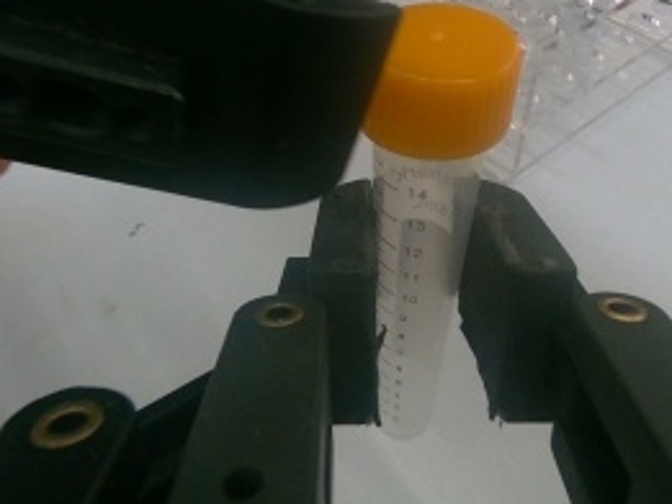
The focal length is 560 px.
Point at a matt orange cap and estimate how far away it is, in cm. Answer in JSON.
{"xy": [449, 81], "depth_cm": 5.4}
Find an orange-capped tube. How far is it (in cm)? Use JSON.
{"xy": [436, 122], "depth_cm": 5.8}
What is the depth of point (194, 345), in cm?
20.7
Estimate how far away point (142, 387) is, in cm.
19.6
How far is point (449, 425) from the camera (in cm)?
18.5
